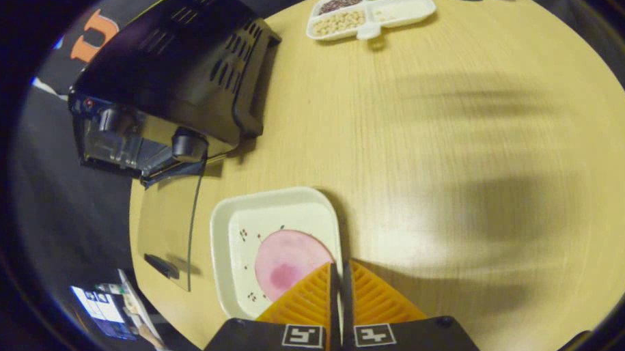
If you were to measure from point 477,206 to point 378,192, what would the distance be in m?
0.07

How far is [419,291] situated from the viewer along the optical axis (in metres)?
0.11

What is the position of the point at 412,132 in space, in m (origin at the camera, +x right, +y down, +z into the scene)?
(0.068, -0.034, 0.137)

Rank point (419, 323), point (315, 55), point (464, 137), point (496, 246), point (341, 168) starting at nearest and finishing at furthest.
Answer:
point (419, 323)
point (496, 246)
point (464, 137)
point (341, 168)
point (315, 55)

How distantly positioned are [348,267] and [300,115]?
0.499 feet

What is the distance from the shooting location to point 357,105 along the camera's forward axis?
166 millimetres

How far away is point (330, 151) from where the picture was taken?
0.17 meters

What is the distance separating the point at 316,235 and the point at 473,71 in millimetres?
194

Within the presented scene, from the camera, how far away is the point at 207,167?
0.27 metres

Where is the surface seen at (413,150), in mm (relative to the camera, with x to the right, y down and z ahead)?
(67, -19, 134)

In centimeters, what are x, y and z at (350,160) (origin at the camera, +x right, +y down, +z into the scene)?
(2.7, -1.2, 15.8)

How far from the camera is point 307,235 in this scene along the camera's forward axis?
156 mm

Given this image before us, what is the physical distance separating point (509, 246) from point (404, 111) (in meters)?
0.13

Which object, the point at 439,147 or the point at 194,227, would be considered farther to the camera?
the point at 194,227

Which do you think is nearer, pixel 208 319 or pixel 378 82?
pixel 378 82

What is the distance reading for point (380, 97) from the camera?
15.7 cm

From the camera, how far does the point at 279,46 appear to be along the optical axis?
25.8 cm

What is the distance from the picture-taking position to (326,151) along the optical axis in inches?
6.76

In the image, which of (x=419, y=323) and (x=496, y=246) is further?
(x=496, y=246)

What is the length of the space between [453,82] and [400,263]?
6.07 inches

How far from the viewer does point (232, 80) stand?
0.19 meters

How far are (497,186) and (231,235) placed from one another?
0.24 metres

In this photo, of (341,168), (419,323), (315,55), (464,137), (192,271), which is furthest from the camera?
(192,271)
